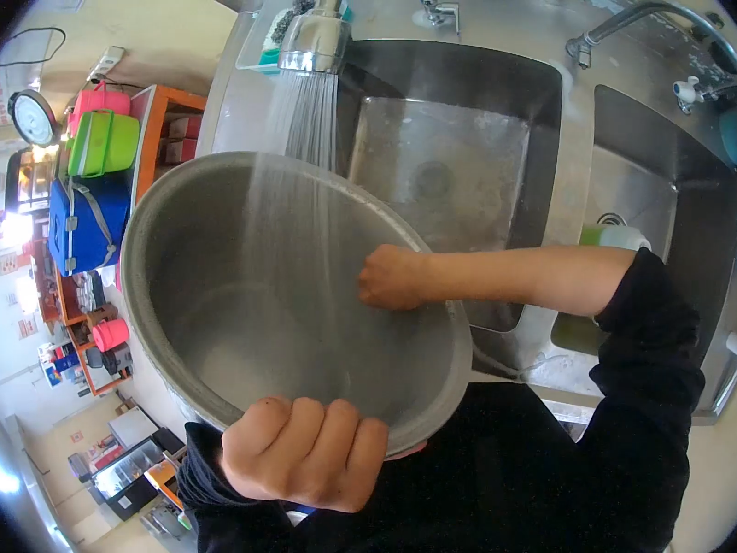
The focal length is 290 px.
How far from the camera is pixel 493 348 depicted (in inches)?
16.23

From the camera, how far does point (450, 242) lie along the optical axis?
0.700 m

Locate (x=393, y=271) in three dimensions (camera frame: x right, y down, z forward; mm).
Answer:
(26, -6, 304)

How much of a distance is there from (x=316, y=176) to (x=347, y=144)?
40.8 centimetres

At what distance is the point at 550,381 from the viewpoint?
1.265 ft

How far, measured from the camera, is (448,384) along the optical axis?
0.781 feet

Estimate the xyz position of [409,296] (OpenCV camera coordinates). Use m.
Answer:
(0.042, 0.020, 0.295)

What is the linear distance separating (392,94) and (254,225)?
0.548 meters

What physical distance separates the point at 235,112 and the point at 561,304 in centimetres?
65.0

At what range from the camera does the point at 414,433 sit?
7.05 inches

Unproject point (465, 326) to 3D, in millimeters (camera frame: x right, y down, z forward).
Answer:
(108, 56, 304)

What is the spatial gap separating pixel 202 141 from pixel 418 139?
53.2 centimetres

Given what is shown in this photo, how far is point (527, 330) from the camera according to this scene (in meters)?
0.393

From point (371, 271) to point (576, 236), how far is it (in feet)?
1.018

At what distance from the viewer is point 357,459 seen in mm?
126

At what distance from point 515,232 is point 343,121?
1.759 ft

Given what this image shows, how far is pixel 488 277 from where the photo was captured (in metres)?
0.241

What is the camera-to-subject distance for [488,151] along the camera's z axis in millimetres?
602
